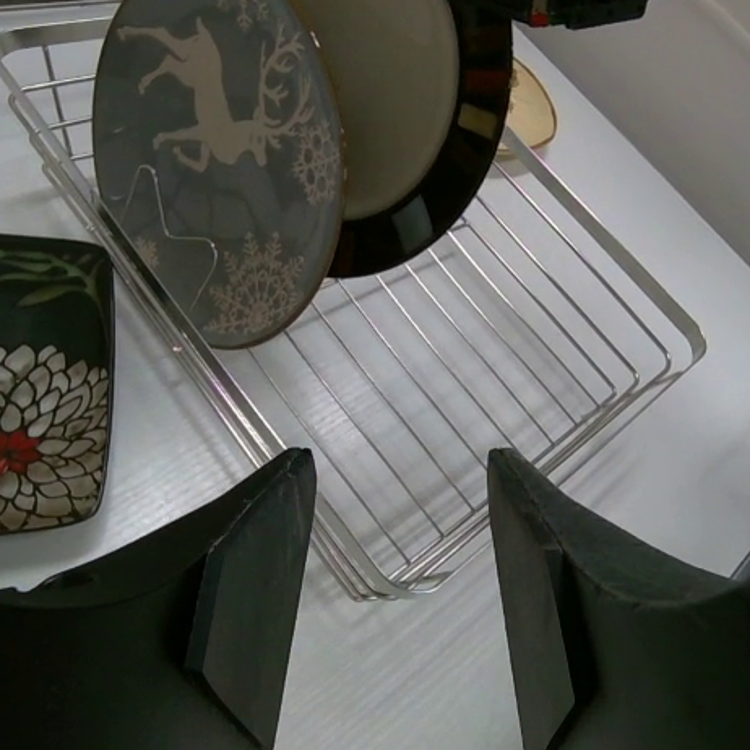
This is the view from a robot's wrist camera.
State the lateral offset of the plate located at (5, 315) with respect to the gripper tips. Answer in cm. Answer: Left: 24.8 cm
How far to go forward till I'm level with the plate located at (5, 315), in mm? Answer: Around 195 mm
